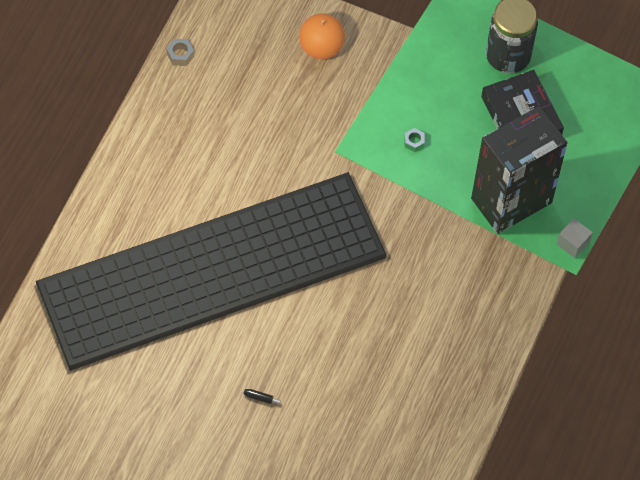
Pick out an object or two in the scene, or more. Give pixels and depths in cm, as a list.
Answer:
- nut [183, 58]: 308.1 cm
- box [518, 169]: 284.5 cm

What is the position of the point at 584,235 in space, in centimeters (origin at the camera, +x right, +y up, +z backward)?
(34.2, 0.6, -296.2)

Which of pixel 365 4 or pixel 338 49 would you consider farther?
pixel 365 4

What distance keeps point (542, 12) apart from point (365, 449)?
139.0cm

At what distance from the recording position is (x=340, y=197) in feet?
9.82

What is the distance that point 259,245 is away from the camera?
2.96 m

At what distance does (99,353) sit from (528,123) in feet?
2.01

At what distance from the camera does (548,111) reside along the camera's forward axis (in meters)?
3.04

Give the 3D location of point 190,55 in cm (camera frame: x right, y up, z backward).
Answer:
(-17.4, 24.8, -308.6)

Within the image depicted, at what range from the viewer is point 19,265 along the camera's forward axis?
379.7 cm

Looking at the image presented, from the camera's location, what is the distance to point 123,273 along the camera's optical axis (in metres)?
2.94

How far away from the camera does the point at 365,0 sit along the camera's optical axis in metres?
4.04

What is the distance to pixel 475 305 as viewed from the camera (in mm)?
2950

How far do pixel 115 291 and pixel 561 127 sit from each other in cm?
62.9

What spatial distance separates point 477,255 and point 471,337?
117 mm

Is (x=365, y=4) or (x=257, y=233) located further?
(x=365, y=4)

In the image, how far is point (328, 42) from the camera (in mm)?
3060
